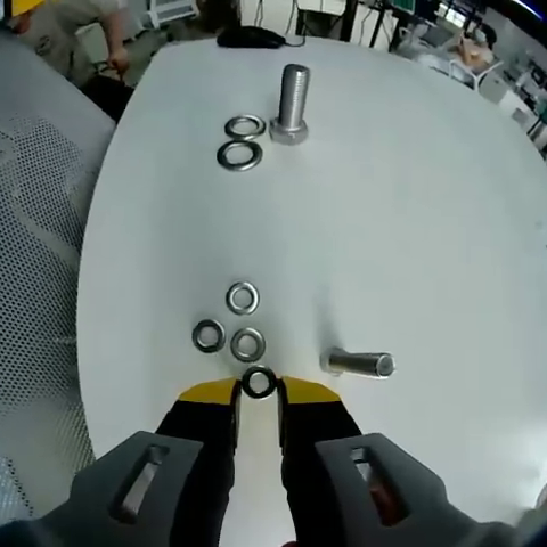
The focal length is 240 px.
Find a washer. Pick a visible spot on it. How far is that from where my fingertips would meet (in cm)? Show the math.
Where the fingertips would meet: at (270, 372), depth ≈ 12.8 cm
Washer: at (241, 310), depth ≈ 13.8 cm
Forward = object depth − fingertip depth = 13.8 − 12.8 = 1.0 cm
Right of the fingertips ≈ -1.7 cm
Down from the fingertips ≈ -3.4 cm
Straight-line distance = √(forward² + right² + down²) = √(1.0² + (-1.7)² + (-3.4)²) = 3.9 cm
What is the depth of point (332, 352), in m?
0.126
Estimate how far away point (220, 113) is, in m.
0.196
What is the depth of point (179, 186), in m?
0.168
